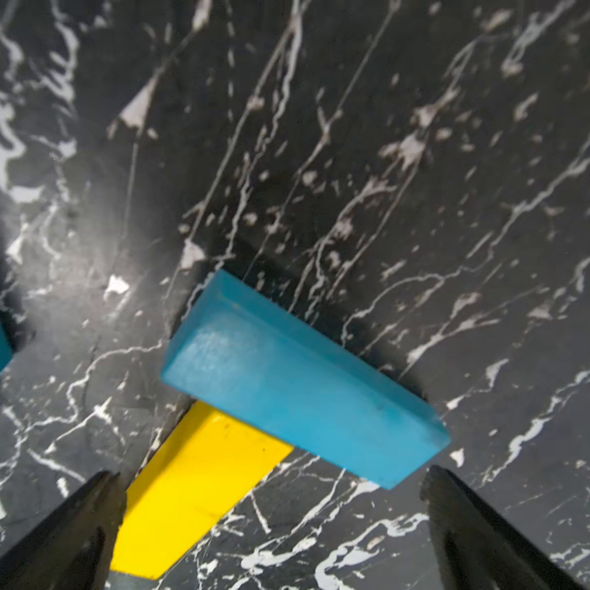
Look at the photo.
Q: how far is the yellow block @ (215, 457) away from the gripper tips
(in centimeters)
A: About 2.2 centimeters straight-line.
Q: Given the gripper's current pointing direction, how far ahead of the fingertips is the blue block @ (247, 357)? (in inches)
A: Estimated 0.3 inches.
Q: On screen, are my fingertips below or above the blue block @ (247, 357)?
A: In the picture, the fingertips are below the blue block @ (247, 357).
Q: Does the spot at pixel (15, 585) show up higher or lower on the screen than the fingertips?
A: In the picture, the spot at pixel (15, 585) appears lower than the fingertips.
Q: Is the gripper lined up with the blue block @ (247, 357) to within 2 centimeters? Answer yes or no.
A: No
